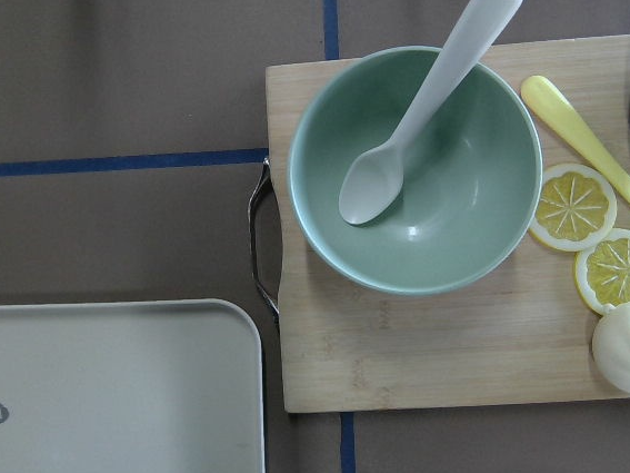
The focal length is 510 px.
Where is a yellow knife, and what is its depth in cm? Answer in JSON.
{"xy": [541, 95], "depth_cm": 34.3}
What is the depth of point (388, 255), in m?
0.314
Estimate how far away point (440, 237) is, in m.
0.315
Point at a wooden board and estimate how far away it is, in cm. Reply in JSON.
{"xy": [505, 340], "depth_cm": 34.2}
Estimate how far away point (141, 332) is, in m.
0.375
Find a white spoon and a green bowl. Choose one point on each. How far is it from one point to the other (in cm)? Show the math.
White spoon: pixel (371, 188), depth: about 31.7 cm
Green bowl: pixel (460, 216), depth: about 31.3 cm
Gap across the image: about 5.6 cm
Depth gap = 31.7 - 31.3 = 0.4 cm
Total distance = sqrt(gap across the image^2 + depth gap^2) = sqrt(5.6^2 + 0.4^2) = 5.6 cm
